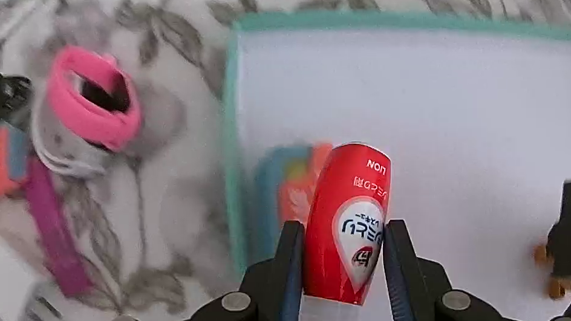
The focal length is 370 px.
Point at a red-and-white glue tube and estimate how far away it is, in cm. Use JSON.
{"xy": [349, 202], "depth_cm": 10.9}
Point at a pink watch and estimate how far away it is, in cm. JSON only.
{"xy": [111, 123], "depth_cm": 14.7}
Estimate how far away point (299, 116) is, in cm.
19.8
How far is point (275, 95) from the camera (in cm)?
19.9
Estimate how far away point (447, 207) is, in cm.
19.8
